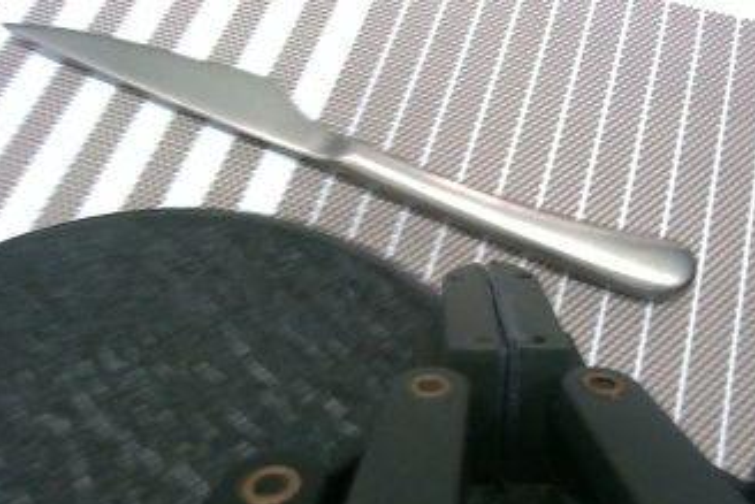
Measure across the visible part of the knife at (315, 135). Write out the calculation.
True size ≈ 22.7 cm
Opposite edges: (40, 25), (688, 285)
Size in the image = √((688 − 40)² + (285 − 25)²) = 698 px
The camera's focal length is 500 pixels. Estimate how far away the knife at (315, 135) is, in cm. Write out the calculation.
Depth = focal length × true size / size in the image = 500 × 22.7 / 698 = 16.3 cm
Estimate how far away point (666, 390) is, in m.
0.138
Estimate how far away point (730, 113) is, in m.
0.164
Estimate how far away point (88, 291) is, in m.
0.123
